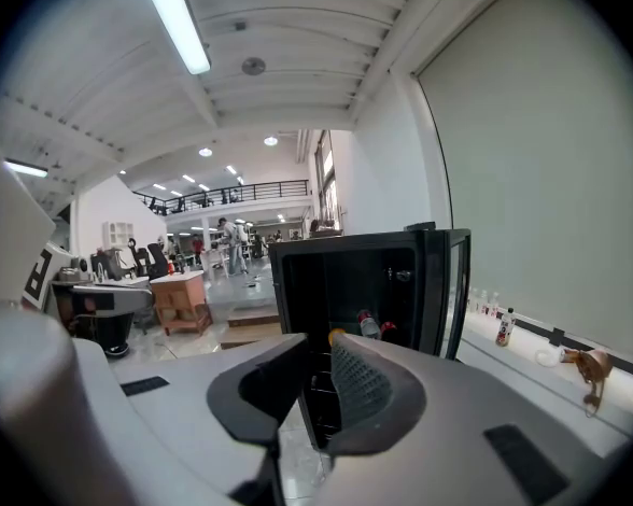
Estimate depth: the fridge at pixel (x=402, y=281).
0.40 m.
is the spot at (x=347, y=112) closer than 1.4 m to the camera
Reply YES or NO.
NO
which one closer to camera, the spot at (x=326, y=268) or the spot at (x=275, y=112)?
The spot at (x=326, y=268) sits closer.
How far back from the lens is the spot at (x=441, y=284)?
Depth: 0.27 m.
In terms of depth, which comes first from the camera: the spot at (x=194, y=305) or the spot at (x=422, y=201)?
The spot at (x=422, y=201) is closest.
